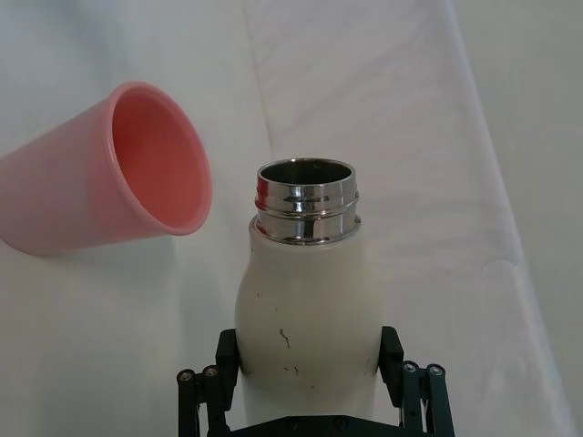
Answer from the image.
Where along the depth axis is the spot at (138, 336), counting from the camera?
22 centimeters
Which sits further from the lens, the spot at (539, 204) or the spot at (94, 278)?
the spot at (539, 204)
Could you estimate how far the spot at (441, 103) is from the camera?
47 centimeters
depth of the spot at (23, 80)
19 centimeters
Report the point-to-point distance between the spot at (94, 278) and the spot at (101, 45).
17 centimeters
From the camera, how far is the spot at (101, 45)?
25 centimeters
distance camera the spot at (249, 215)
42 centimeters
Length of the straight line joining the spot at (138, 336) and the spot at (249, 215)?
22 centimeters
